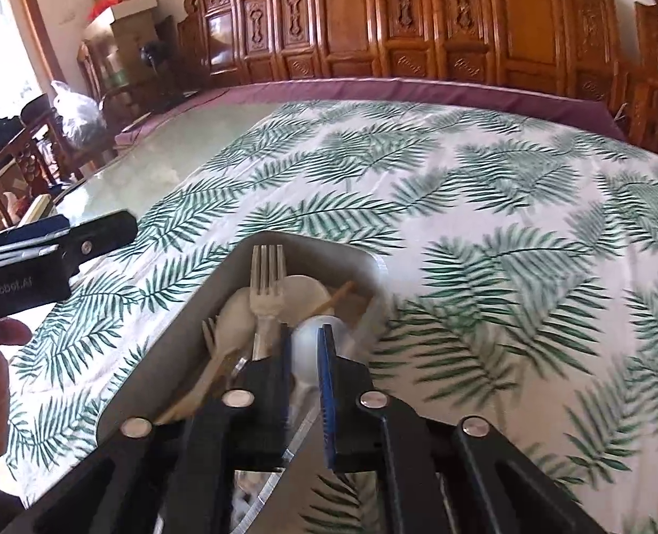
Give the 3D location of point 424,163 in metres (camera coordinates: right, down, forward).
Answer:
(0.124, -0.130, 0.394)

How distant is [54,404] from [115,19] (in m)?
1.899

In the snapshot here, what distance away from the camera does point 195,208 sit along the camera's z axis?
0.410 meters

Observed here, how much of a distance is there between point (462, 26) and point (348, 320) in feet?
3.829

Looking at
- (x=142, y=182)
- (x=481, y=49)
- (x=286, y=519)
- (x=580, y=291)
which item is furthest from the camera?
(x=481, y=49)

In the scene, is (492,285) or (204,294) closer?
(204,294)

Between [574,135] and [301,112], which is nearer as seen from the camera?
[574,135]

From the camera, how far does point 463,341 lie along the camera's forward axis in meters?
0.223

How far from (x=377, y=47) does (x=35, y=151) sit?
138.5 centimetres

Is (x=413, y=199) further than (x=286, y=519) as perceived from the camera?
Yes

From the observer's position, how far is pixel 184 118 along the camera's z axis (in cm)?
78.5

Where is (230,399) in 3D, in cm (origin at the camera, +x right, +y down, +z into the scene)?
(-2.5, 3.4, 7.6)

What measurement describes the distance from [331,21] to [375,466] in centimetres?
144.4

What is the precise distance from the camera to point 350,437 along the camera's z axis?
0.069 metres

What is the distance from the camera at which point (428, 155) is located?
0.407 meters

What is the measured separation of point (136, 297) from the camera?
0.308 meters

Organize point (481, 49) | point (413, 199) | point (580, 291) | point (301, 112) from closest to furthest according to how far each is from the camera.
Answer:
point (580, 291)
point (413, 199)
point (301, 112)
point (481, 49)

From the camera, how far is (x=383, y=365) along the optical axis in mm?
222

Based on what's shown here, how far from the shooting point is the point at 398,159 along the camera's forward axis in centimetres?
41.3

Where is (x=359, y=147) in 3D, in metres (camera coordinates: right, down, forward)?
(0.046, -0.171, 0.452)

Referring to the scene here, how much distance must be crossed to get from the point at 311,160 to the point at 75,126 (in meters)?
1.685

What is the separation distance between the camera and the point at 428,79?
103.4 cm

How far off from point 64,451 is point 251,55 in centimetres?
164.5
